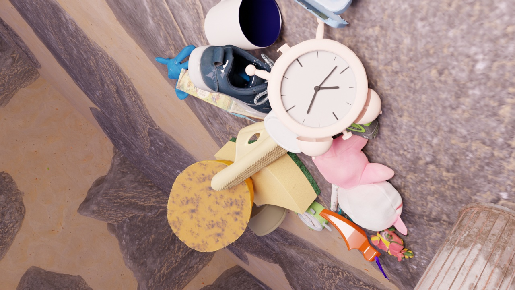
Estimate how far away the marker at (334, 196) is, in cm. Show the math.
Edge pixels: (335, 184), (333, 211)
Actual size across the view ≈ 6.0 cm
Size in pixels = √((335 - 333)² + (211 - 184)²) = 27 px
Focal length ≈ 370 px
Distance from the camera = focal length × actual size / size in pixels = 370 × 6.0 / 27 = 82.2 cm
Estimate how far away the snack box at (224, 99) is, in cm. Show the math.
Edge pixels: (177, 80), (263, 118)
Actual size across the view ≈ 18.2 cm
Size in pixels = √((263 - 177)² + (118 - 80)²) = 94 px
Distance from the camera = focal length × actual size / size in pixels = 370 × 18.2 / 94 = 71.6 cm
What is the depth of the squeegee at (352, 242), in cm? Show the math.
Edge pixels: (332, 211), (388, 279)
Actual size across the view ≈ 19.6 cm
Size in pixels = √((388 - 332)² + (279 - 211)²) = 88 px
Distance from the camera = focal length × actual size / size in pixels = 370 × 19.6 / 88 = 82.4 cm
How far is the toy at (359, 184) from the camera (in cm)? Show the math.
Edge pixels: (347, 138), (406, 234)
Actual size across the view ≈ 20.2 cm
Size in pixels = √((406 - 347)² + (234 - 138)²) = 113 px
Distance from the camera = focal length × actual size / size in pixels = 370 × 20.2 / 113 = 66.1 cm
